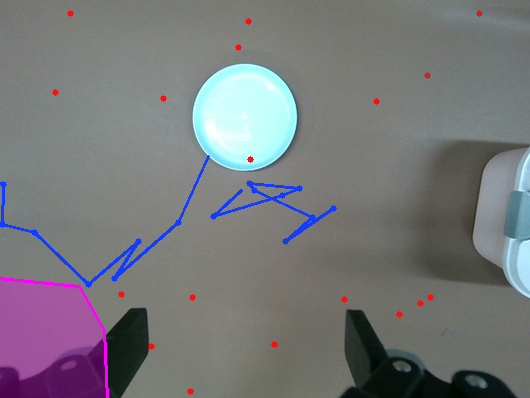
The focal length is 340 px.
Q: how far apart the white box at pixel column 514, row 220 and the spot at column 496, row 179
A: 110 mm.
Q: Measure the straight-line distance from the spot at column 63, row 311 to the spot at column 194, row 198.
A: 361 mm.
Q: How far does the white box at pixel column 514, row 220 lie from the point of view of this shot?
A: 451 mm.
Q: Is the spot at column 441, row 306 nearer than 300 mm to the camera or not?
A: Nope.
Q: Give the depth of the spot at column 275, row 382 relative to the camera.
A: 660 mm.
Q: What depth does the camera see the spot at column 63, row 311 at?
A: 673 mm.
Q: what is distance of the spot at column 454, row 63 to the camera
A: 578 mm.
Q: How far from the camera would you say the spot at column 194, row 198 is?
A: 632 mm.
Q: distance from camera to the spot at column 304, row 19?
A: 587 mm.
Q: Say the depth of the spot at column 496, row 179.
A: 535 mm.
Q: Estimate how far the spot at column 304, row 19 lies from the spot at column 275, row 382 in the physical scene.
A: 685 mm.
